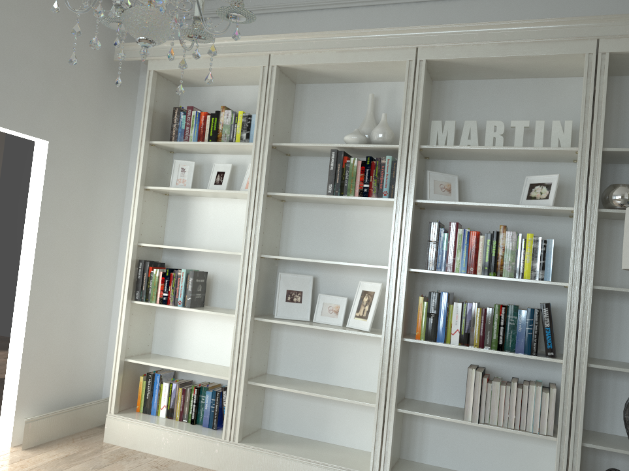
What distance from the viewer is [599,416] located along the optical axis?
3.27 metres

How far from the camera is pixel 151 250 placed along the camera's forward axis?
169 inches

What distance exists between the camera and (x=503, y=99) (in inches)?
142

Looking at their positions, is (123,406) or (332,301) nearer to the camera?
(332,301)

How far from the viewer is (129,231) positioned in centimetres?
408

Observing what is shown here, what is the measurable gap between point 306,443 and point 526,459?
1.35 meters

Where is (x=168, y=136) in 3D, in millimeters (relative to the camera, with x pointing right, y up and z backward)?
(-1104, 755, -4387)

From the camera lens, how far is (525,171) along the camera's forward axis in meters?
3.53

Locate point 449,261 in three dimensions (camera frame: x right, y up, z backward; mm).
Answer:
(783, -153, -3353)

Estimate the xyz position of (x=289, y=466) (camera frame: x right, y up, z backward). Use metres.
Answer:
(-0.15, -1.39, -3.50)

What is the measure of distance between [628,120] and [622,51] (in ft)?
1.55

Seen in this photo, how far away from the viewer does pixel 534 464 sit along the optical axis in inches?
133

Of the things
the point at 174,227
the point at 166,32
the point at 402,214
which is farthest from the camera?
the point at 174,227

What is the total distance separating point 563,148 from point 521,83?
25.1 inches

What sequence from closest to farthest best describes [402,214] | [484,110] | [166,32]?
[166,32]
[402,214]
[484,110]

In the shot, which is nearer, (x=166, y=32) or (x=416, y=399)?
(x=166, y=32)

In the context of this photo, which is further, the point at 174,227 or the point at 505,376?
the point at 174,227

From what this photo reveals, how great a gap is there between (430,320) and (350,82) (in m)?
1.72

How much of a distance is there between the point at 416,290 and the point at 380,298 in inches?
9.5

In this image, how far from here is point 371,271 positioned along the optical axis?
12.5ft

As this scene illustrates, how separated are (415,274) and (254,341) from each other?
3.74 feet

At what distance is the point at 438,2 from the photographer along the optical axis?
381cm

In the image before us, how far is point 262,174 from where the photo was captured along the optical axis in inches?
148
